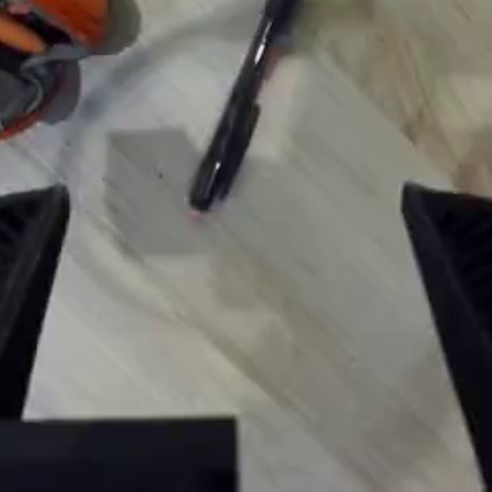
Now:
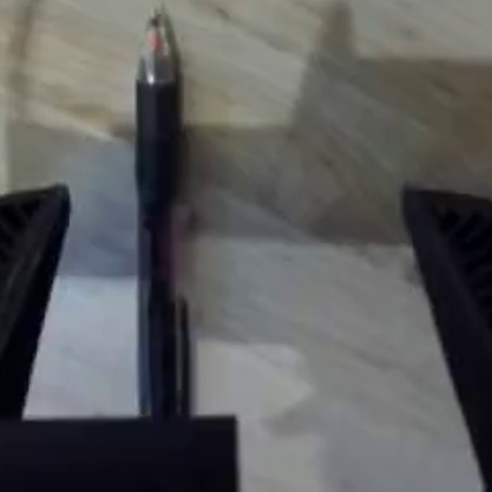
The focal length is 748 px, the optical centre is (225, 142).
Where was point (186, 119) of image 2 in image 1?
out of view
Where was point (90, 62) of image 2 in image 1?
out of view
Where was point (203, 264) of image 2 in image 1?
[278, 85]
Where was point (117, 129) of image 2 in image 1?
out of view
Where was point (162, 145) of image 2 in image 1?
out of view
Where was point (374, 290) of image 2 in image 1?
[380, 135]
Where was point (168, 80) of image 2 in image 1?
out of view
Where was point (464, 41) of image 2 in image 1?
out of view
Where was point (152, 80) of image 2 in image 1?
out of view
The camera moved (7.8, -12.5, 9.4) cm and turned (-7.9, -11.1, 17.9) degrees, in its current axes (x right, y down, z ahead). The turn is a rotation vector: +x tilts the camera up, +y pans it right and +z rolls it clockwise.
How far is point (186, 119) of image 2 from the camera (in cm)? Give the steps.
Same point in image 1: out of view, so can't triangulate
Depth by eye ≈ 21.4 cm
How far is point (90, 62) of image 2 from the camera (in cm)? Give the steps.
Same point in image 1: out of view, so can't triangulate
Depth by eye ≈ 21.2 cm
